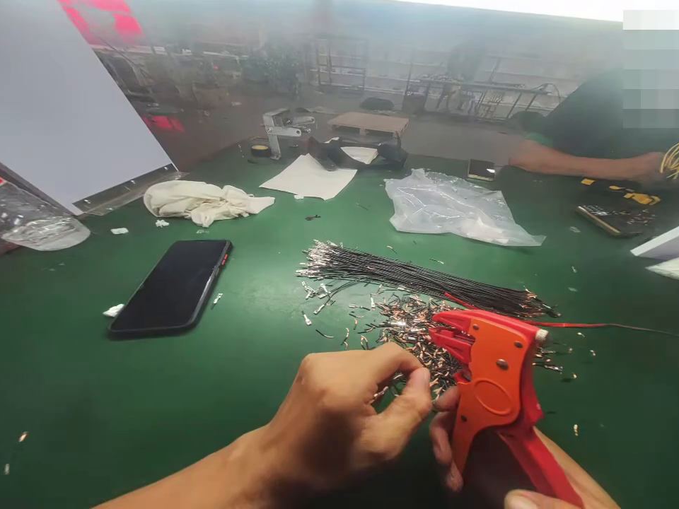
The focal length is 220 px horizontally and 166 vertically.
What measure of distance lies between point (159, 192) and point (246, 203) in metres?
0.122

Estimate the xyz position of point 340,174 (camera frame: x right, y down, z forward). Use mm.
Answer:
(5, -271, 569)

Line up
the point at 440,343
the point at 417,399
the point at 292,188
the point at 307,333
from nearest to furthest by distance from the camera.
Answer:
the point at 417,399 < the point at 440,343 < the point at 307,333 < the point at 292,188

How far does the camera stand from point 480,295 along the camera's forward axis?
0.275m

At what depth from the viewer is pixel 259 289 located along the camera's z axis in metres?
0.306

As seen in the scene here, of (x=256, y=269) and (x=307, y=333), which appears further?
(x=256, y=269)

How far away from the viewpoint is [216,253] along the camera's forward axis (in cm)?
34.1

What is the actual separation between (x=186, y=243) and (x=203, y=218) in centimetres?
7.2

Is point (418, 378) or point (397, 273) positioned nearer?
point (418, 378)

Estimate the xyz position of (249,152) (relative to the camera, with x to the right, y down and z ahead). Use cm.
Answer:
(-25.3, -39.0, 67.9)

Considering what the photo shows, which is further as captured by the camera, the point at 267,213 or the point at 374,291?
the point at 267,213

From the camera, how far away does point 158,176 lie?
21.54 inches

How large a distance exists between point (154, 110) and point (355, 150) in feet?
14.904

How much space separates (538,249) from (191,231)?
0.600 m

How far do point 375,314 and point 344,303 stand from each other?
4.2 centimetres

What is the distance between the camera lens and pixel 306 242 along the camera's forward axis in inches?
14.83

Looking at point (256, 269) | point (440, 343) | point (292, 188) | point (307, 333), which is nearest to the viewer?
point (440, 343)

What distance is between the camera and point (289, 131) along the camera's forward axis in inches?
23.43

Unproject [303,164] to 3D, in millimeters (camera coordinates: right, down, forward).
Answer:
(-91, -321, 610)

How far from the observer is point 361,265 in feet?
1.055

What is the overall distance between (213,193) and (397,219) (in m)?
0.325

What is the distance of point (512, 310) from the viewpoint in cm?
26.1

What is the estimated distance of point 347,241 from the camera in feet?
1.241
